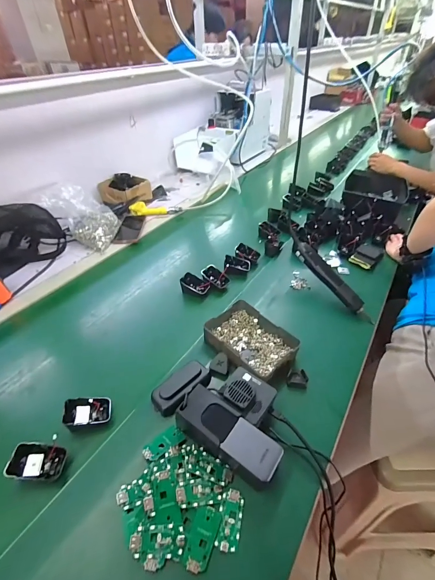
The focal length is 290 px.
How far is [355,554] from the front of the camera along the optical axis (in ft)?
2.94

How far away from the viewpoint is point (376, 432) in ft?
1.97

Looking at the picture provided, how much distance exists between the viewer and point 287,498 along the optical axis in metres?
0.40

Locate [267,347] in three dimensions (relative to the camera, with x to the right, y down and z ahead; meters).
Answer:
(0.098, 0.113, 0.571)

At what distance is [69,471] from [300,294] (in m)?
0.57

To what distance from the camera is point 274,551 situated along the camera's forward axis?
357mm

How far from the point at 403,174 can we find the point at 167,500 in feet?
4.75

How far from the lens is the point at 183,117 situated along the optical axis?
4.798ft

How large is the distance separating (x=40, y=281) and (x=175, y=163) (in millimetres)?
845

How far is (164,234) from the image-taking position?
0.99 metres

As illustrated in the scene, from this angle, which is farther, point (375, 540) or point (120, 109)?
point (120, 109)

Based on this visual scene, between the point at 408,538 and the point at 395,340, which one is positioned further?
the point at 408,538

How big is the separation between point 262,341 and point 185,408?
22.0 centimetres

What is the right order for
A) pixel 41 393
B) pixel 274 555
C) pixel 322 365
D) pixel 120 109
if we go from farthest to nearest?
pixel 120 109 → pixel 41 393 → pixel 322 365 → pixel 274 555

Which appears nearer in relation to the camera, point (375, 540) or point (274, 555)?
point (274, 555)

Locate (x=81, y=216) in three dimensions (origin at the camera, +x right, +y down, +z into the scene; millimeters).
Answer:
(-421, -229, 903)

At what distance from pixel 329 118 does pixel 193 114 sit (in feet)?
4.84

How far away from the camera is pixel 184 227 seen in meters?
1.05

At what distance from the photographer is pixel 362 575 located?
0.87 metres

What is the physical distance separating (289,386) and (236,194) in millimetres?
881

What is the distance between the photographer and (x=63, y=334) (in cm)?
83.9

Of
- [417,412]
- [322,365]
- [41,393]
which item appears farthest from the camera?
[41,393]

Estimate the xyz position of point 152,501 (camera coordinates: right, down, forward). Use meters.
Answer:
(-0.085, 0.275, 0.379)
